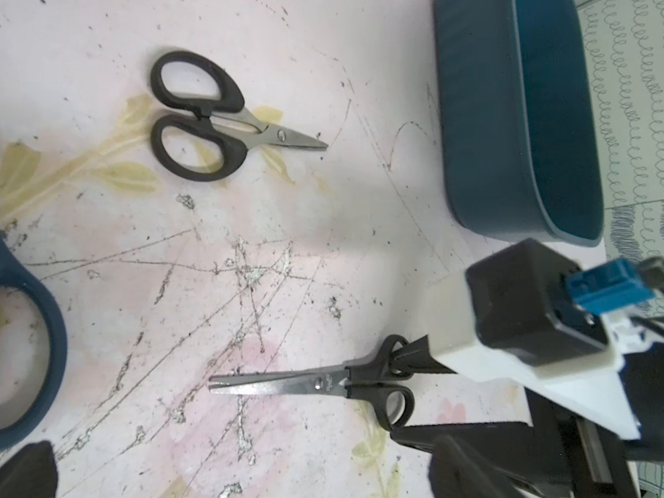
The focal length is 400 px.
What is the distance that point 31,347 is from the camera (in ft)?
0.412

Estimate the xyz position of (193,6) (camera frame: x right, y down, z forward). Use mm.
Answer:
(-71, -117, 191)

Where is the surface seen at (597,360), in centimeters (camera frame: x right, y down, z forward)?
(8.5, 3.4, 15.7)

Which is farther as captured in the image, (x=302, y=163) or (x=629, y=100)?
(x=629, y=100)

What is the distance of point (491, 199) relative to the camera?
329 millimetres

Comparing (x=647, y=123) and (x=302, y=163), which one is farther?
(x=647, y=123)

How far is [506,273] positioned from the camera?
0.154 m

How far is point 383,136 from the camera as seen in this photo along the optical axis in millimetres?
303

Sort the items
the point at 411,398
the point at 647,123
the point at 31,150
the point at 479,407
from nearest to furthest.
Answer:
1. the point at 31,150
2. the point at 411,398
3. the point at 479,407
4. the point at 647,123

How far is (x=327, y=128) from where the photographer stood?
0.258m

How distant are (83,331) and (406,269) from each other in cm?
22.1

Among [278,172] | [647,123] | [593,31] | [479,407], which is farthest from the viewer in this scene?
[593,31]

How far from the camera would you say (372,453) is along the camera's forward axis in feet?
0.844

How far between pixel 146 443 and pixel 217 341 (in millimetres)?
50

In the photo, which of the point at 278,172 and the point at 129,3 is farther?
the point at 278,172

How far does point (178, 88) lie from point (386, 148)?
0.541ft

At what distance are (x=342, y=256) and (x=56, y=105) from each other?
0.173 m

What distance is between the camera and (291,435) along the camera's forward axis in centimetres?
21.2

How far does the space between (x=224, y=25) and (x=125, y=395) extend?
0.591 ft

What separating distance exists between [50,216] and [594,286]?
0.639 ft

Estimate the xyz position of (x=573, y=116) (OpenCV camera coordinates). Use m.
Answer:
(0.220, -0.119, 0.436)

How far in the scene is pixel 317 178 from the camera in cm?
24.6

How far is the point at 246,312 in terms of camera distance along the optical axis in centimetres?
19.8
